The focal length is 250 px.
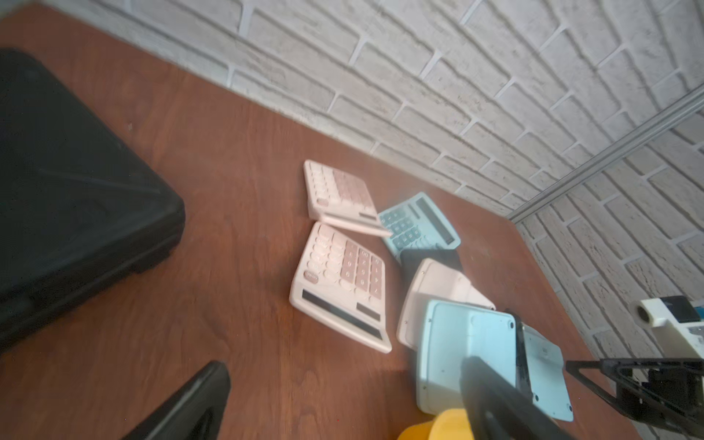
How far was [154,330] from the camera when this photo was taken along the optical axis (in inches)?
7.72

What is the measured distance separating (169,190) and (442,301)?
31.1 cm

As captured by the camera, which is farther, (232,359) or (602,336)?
(602,336)

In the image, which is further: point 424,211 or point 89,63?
point 424,211

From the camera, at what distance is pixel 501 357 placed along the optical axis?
12.32 inches

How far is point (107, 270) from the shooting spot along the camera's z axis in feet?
0.558

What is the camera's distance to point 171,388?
7.23 inches

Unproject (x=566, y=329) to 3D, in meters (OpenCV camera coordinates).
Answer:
(0.534, 0.233, 0.596)

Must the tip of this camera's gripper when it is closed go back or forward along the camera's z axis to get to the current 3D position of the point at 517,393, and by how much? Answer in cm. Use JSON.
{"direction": "back", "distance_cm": 2.1}

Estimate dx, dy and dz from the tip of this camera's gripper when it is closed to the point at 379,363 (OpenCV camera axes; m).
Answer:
(0.038, 0.099, 0.193)

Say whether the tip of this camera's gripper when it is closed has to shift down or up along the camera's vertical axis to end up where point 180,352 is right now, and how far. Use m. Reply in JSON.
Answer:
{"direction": "down", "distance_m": 0.044}

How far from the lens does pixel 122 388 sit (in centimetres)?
17.1

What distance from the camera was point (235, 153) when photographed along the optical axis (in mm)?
340

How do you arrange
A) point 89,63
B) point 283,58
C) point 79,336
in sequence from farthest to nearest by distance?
point 283,58 → point 89,63 → point 79,336

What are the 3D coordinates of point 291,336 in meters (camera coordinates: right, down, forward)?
(-0.056, 0.103, 0.250)

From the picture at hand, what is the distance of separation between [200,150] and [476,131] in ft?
1.917

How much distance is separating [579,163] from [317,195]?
80.3 centimetres

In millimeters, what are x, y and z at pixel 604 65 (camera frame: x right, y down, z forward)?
(521, -307, 499)

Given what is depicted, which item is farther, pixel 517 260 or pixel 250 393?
pixel 517 260

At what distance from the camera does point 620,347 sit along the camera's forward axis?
581 mm

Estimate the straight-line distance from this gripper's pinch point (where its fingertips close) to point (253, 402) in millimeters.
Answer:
160

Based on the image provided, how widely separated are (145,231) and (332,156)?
0.333m

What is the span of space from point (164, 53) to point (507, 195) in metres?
0.891

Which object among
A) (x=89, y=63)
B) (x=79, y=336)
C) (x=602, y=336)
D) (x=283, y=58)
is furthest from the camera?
(x=602, y=336)

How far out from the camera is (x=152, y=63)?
34.8cm

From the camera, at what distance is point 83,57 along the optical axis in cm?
29.7

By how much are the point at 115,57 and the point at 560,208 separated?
105.3 cm
